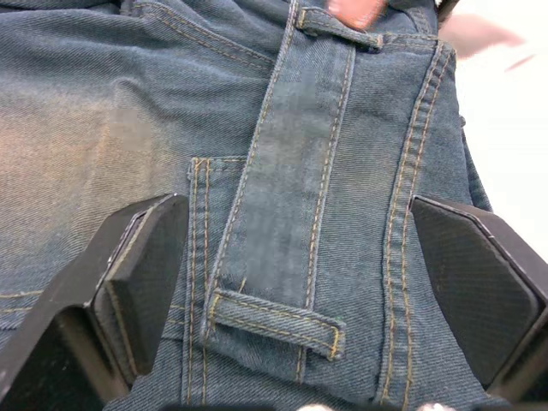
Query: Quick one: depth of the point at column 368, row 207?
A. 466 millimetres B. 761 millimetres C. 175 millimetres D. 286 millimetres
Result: C
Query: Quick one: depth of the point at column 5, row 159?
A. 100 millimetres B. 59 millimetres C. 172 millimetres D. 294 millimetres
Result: C
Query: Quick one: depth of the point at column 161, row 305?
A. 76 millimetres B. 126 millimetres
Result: A
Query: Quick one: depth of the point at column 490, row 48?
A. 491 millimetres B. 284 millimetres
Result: B
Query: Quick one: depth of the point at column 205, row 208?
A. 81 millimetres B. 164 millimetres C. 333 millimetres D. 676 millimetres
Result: B
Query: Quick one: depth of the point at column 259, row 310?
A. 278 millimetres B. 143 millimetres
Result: B
